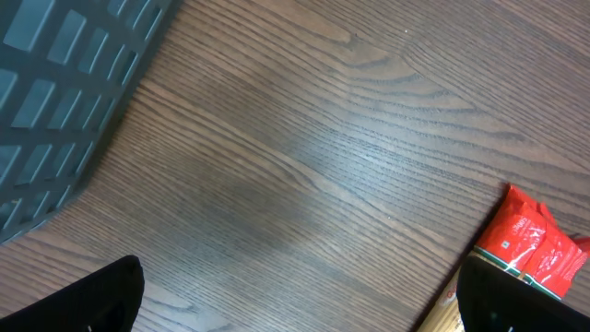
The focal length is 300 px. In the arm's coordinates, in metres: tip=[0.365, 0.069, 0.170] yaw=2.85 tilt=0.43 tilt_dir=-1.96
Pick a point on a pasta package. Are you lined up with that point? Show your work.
Pasta package: at (534, 244)
Where the gripper would land: (286, 197)
Gap right in the picture ≈ 0.207 m
Gap up in the picture ≈ -0.034 m
Picture right, in the arm's axes = (cos(yaw), sin(yaw)) = (cos(2.85), sin(2.85)) = (-0.958, 0.287)
Picture up, in the arm's axes = (-sin(yaw), cos(yaw)) = (-0.287, -0.958)
Move = gap right * picture right + gap up * picture up = 0.207 * (-0.958, 0.287) + (-0.034) * (-0.287, -0.958) = (-0.189, 0.092) m
New position = tip + move = (0.365, 0.069) + (-0.189, 0.092) = (0.176, 0.161) m
Length of the move = sqrt((-0.189)^2 + 0.092^2) = 0.210 m
Lined up (within 0.02 m)? 0.210 >= 0.02, so no
